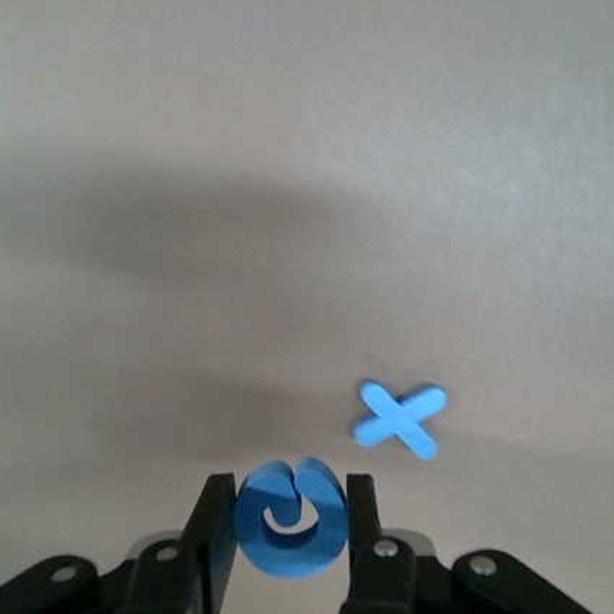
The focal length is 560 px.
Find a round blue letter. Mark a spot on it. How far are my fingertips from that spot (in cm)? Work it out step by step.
Where the fingertips would meet: at (289, 501), depth ≈ 16.4 cm
Round blue letter: at (291, 517), depth ≈ 14.4 cm
Ahead = object depth − fingertip depth = 14.4 − 16.4 = -2.0 cm
Right of the fingertips ≈ 0.2 cm
Down from the fingertips ≈ -0.3 cm
Distance = √(ahead² + right² + down²) = √((-2.0)² + 0.2² + (-0.3)²) = 2.0 cm
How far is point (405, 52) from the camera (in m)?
0.194
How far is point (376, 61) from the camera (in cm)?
19.5
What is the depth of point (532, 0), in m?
0.190
